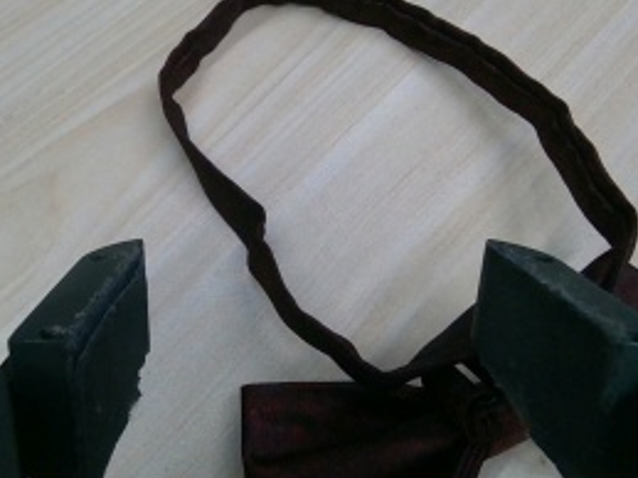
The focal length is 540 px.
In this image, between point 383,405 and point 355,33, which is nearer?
point 383,405

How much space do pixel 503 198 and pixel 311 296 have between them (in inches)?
2.62

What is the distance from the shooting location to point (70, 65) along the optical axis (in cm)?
19.0

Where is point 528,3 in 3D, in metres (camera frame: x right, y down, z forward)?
(0.076, -0.087, 0.205)

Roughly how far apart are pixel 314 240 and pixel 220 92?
2.59 inches

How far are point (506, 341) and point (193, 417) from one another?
8.2 centimetres

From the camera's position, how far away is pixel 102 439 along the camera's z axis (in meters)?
0.07

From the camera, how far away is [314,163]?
0.566 ft

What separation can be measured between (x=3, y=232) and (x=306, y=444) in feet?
0.37

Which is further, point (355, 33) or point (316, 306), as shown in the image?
point (355, 33)

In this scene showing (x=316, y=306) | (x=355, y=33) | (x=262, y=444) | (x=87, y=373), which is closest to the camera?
(x=87, y=373)

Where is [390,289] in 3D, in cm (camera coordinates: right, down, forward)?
(2.0, 1.4, 15.4)

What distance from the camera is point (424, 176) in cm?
17.1

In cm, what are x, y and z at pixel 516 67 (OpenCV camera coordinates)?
(6.3, -5.5, 18.0)

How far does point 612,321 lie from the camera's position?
0.07 meters

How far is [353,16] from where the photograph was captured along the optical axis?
19.9 centimetres

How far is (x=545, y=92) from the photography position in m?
0.18

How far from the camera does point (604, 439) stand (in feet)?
0.24

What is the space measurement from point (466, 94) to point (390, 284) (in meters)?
0.07

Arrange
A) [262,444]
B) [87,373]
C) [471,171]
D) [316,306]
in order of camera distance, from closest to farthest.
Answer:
[87,373] → [262,444] → [316,306] → [471,171]

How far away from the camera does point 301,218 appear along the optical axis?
0.16 meters

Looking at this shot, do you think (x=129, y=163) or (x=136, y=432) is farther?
(x=129, y=163)

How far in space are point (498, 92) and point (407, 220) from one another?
0.06 meters
